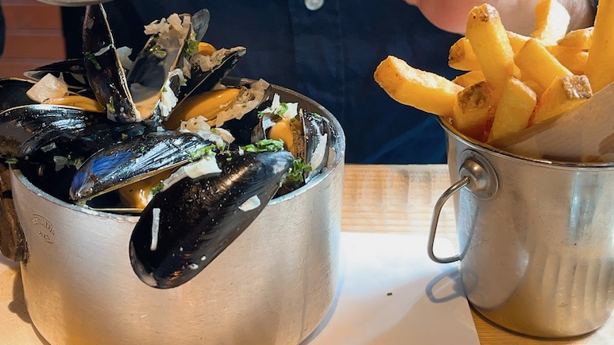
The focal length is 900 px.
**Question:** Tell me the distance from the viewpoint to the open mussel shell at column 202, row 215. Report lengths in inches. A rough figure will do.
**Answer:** It's 12 inches away.

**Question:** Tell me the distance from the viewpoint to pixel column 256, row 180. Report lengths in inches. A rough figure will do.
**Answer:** It's 12 inches away.

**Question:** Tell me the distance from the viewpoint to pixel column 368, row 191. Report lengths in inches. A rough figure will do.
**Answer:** It's 18 inches away.

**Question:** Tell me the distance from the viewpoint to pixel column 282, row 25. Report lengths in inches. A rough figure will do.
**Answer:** It's 22 inches away.

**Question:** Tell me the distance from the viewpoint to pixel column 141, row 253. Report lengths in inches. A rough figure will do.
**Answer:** It's 12 inches away.

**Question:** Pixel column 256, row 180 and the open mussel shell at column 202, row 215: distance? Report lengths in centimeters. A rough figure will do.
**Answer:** They're about 2 centimeters apart.

